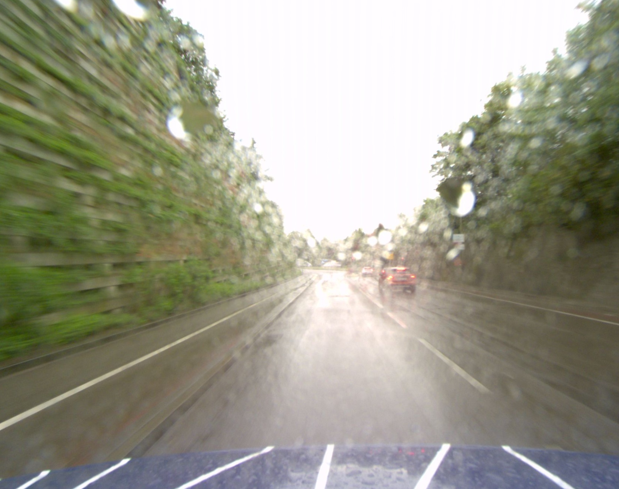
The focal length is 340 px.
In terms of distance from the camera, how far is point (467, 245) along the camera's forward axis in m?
25.6

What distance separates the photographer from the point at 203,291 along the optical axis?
1262 centimetres

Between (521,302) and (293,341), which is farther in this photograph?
(521,302)

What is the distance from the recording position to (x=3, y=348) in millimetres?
5156

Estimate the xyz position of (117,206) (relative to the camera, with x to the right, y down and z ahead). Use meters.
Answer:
(-5.67, -1.08, 10.74)

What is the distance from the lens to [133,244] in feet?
35.9

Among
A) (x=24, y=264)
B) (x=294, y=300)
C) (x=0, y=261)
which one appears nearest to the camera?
(x=0, y=261)

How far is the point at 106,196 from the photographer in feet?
33.2

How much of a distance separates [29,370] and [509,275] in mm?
18531

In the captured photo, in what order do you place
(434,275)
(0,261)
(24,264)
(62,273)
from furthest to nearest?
(434,275) > (62,273) > (24,264) > (0,261)

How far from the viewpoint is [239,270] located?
21.8 m

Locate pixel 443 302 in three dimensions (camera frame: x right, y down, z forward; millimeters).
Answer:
(6186, 2647, 15068)

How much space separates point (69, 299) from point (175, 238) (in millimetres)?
5695

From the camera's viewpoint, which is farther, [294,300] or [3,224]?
[294,300]

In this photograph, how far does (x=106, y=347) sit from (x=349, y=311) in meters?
8.29

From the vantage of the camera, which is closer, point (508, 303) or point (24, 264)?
point (24, 264)

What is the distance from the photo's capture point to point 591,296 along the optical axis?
10.5 metres

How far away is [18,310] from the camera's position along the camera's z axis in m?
5.40

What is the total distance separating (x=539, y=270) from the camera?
14.1 m

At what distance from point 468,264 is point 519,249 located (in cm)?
780

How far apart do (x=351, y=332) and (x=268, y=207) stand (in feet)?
132

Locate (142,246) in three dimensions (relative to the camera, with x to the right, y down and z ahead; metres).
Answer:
(-5.31, 0.13, 11.39)

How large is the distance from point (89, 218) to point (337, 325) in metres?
6.80
